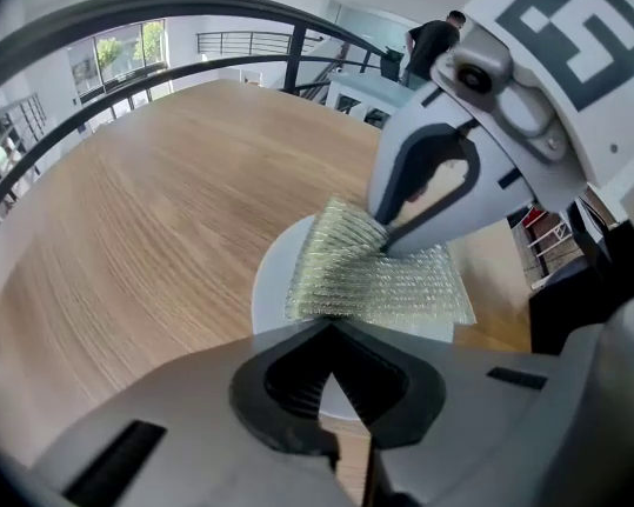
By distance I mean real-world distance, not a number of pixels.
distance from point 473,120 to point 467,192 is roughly 0.06 meters
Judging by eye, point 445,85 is 0.08 meters from the camera.
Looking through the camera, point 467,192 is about 0.09 meters away.
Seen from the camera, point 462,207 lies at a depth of 0.09 meters.
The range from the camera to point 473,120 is 0.08 meters.
